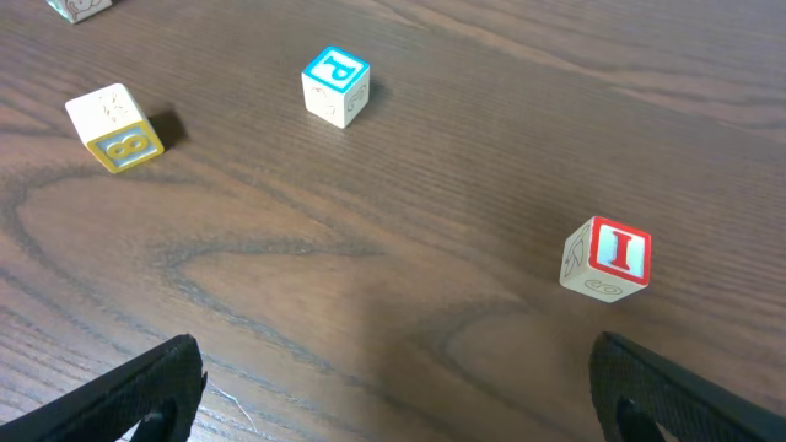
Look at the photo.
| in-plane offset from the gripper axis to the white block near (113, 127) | left: 14.1 centimetres, up: 3.0 centimetres |
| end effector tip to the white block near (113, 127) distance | 19.4 centimetres |
